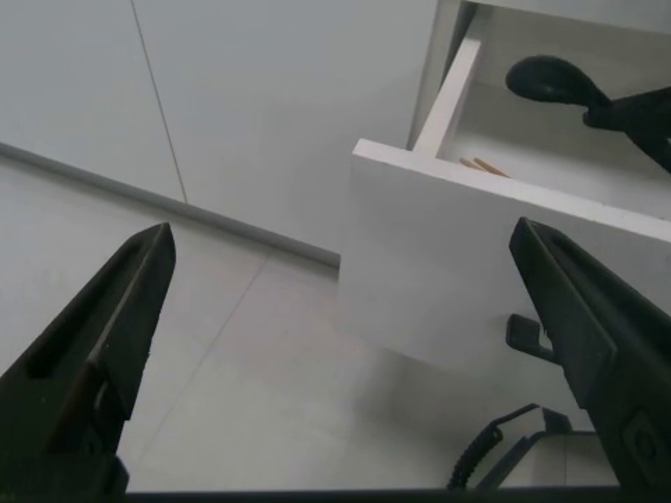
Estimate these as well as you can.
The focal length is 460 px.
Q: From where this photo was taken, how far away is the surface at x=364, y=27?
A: 47.6 cm.
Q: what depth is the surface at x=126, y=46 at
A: 59.7 cm.
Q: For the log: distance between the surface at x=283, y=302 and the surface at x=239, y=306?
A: 7.3 cm.
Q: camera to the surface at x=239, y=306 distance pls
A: 78.0 cm.
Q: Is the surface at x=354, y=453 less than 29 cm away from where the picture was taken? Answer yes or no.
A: No.
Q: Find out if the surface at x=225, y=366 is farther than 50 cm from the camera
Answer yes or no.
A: Yes.
